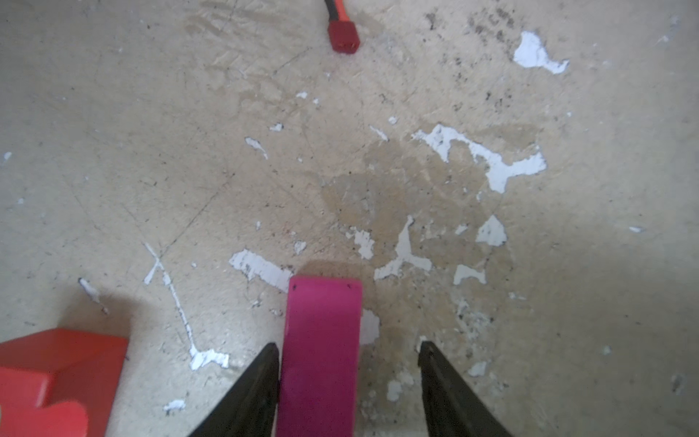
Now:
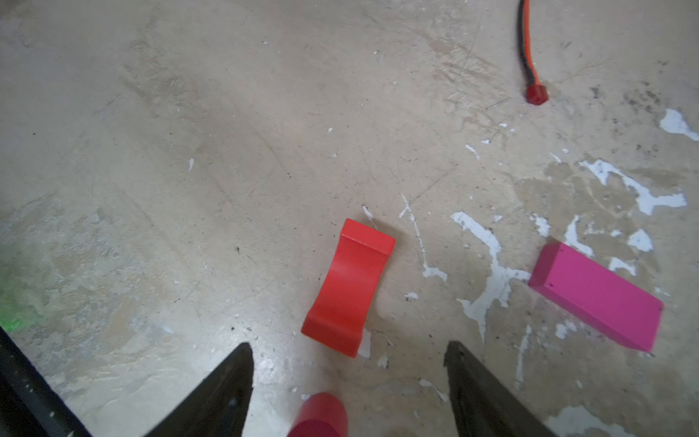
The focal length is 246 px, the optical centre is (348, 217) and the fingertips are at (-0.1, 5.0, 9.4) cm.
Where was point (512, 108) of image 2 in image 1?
[314, 65]
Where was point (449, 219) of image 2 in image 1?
[226, 267]
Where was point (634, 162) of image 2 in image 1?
[483, 119]
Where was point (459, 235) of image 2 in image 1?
[243, 289]
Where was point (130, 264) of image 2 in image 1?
out of view
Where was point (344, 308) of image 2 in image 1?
out of view
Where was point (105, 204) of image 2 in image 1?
out of view
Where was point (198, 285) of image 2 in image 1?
out of view
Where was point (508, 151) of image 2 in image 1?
[311, 136]
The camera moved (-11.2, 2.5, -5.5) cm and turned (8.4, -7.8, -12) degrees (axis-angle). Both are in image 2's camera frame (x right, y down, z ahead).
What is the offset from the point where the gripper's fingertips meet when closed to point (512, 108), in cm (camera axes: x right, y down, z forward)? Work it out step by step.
Match in image 1: (314, 65)
Lens distortion: small
With the camera's turn undone = (314, 65) rotated by (-8.4, 7.8, 12) degrees = (375, 111)
Shift in x = 375 - 512 = -137 px
Pixels from centre = 375 - 348 = 27 px
Depth = (focal length · move right - pixels from centre · move ahead) / shift = (246 · (-11.2) - 27 · (-5.5)) / (-137) = (-2755.2 - (-148.5)) / (-137) = -2606.7 / (-137) = 19.0 cm
Right of the camera ≈ 12.6 cm
Down from the camera ≈ -7.9 cm
Offset = (right, down, depth) - fingertips = (12.6, -7.9, 19.0) - (-0.1, 5.0, 9.4) = (12.7, -12.9, 9.6) cm
If I closed now, would that point be between the fingertips? no
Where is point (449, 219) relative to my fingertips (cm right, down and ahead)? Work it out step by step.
Match in image 1: (226, 267)
Lens distortion: small
With the camera's turn undone = (226, 267) rotated by (-8.4, 7.8, 12) degrees = (251, 279)
Shift in x = 251 - 449 = -198 px
Pixels from centre = 251 - 348 = -97 px
Depth = (focal length · move right - pixels from centre · move ahead) / shift = (246 · (-11.2) - (-97) · (-5.5)) / (-198) = (-2755.2 - 533.5) / (-198) = -3288.7 / (-198) = 16.6 cm
Right of the camera = (x - centre x) · depth / focal length = (449 - 348) · 16.6 / 246 = 6.8 cm
Down from the camera = (y - centre y) · depth / focal length = (219 - 217) · 16.6 / 246 = 0.1 cm
Offset = (right, down, depth) - fingertips = (6.8, 0.1, 16.6) - (-0.1, 5.0, 9.4) = (6.9, -4.9, 7.2) cm
If I closed now, would that point be between the fingertips? no
